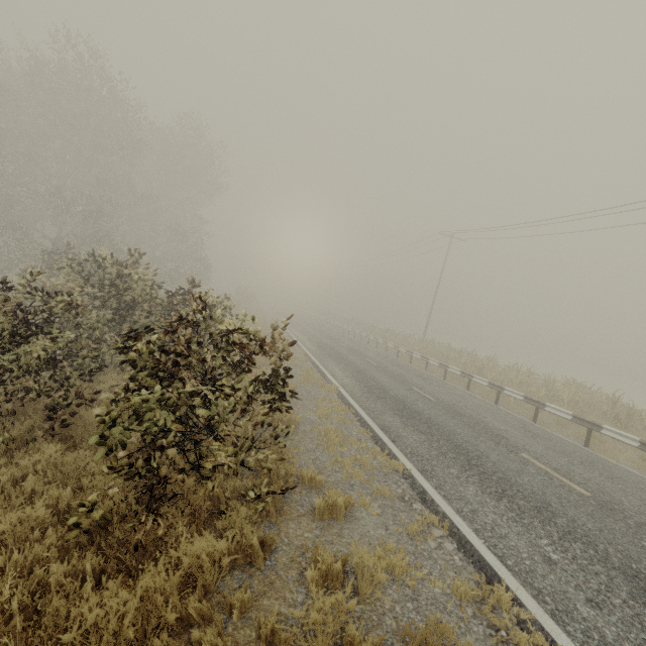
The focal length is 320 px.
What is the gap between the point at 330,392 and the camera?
11516 mm

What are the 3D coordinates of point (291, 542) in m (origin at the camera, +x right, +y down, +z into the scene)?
(-0.43, 2.95, 4.34)

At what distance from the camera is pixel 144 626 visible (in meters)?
3.01

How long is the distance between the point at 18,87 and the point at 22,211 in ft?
26.5

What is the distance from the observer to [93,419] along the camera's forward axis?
5953 mm

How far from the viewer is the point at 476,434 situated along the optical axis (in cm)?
931

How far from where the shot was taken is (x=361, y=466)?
6.48 meters

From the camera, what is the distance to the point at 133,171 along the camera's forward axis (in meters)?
28.7

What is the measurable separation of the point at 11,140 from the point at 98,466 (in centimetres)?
2878

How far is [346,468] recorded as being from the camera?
635 cm

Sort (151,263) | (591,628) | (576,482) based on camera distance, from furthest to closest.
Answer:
(151,263)
(576,482)
(591,628)

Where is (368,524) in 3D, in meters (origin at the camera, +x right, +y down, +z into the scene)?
(0.71, 3.11, 4.99)

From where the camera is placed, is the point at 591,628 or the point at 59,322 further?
the point at 59,322

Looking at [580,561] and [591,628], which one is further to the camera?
[580,561]

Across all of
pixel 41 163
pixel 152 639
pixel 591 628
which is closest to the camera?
pixel 152 639

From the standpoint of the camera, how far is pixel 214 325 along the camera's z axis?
9383mm

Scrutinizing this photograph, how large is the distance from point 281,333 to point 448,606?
12.5 feet

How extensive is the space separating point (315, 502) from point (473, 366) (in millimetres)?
17184

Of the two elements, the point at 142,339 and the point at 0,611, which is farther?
the point at 142,339

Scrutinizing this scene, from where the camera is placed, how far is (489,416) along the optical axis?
11625 mm

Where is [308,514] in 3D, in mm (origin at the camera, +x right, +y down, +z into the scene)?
(-225, 2945, 4973)

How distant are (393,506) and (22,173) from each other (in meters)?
29.2

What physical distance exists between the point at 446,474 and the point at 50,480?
22.4 feet
